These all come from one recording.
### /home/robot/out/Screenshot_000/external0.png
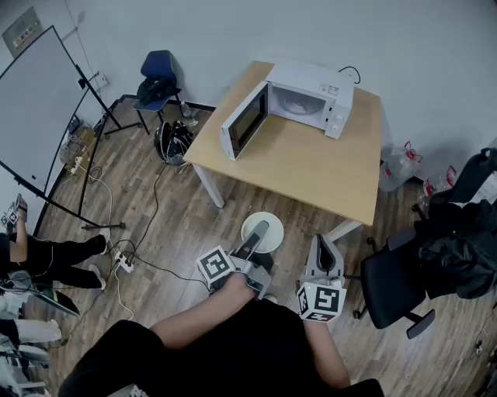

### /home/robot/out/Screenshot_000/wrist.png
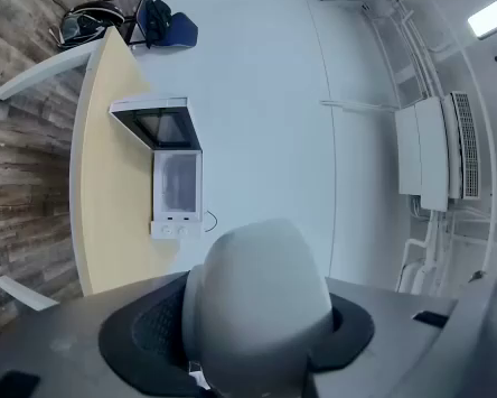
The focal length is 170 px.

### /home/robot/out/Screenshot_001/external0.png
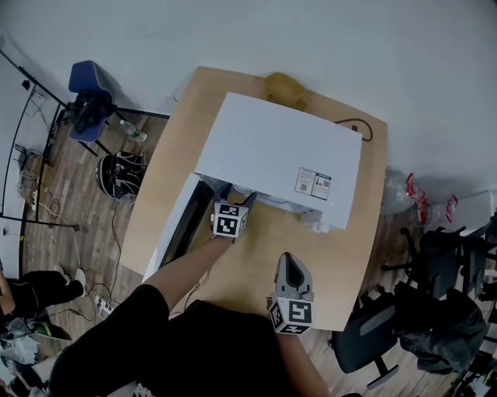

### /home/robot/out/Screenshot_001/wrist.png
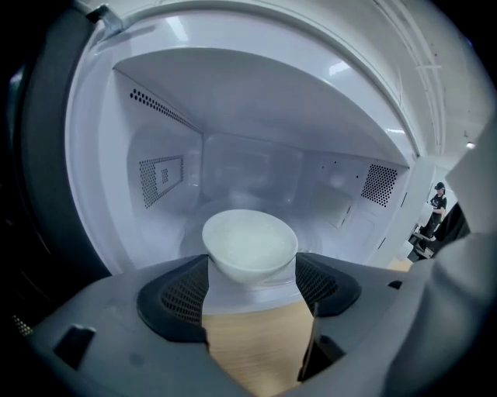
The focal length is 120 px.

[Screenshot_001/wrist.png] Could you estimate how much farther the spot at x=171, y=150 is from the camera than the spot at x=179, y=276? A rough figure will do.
0.1 m
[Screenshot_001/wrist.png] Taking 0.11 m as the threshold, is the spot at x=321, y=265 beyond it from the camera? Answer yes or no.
No
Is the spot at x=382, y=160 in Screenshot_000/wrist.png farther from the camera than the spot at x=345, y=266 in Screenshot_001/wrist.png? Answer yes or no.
Yes
